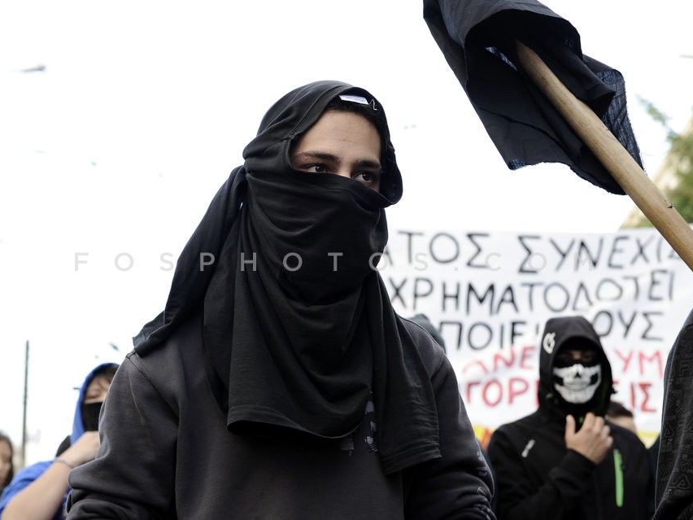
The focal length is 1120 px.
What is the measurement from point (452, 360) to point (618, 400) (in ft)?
3.90

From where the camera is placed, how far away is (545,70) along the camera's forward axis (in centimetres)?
235

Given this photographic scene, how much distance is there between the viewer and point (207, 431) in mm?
2333

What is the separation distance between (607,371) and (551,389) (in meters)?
0.28

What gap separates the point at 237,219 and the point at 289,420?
0.53 m

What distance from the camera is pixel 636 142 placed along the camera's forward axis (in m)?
2.57

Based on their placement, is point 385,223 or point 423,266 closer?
point 385,223

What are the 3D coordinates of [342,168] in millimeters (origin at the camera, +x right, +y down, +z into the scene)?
(-8, -203, 2494)

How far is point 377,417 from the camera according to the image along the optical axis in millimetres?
2405

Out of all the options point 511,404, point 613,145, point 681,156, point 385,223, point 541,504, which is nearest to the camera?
point 613,145

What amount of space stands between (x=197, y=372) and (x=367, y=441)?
0.39 meters

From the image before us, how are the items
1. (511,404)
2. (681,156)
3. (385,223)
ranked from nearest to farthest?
(385,223), (511,404), (681,156)

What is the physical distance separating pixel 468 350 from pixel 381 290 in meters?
5.32

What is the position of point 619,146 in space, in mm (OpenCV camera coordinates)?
(533, -221, 2190)

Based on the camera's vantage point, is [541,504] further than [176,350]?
Yes

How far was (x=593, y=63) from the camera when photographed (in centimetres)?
248

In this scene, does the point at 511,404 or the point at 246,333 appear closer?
the point at 246,333

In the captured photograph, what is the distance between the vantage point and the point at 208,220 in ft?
8.15

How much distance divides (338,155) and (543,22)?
528 mm

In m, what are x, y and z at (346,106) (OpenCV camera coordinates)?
(0.00, -0.35, 2.54)

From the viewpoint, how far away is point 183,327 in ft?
8.12

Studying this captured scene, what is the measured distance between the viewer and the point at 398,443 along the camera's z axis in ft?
7.70

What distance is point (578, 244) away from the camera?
809 cm
